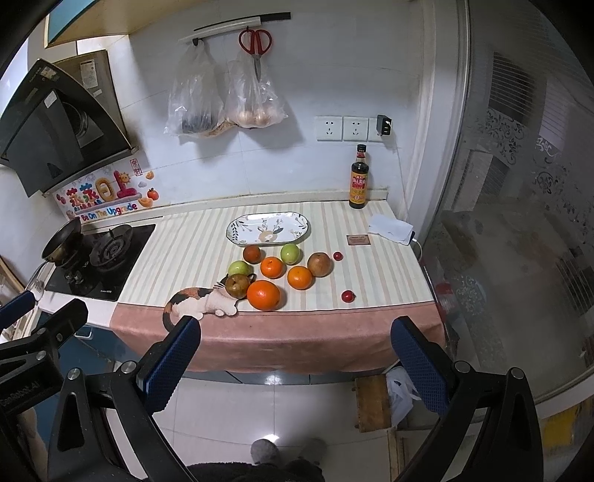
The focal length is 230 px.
A string stretched from the spot at (375,237) to the empty oval patterned plate near (268,229) would measure 0.36 metres.
The empty oval patterned plate near (268,229) appears at a camera distance of 0.77 metres.
Looking through the camera, the spot at (278,144) is about 0.72 metres away.
Between the spot at (467,122) and the spot at (278,144), the distance is 0.62 metres.
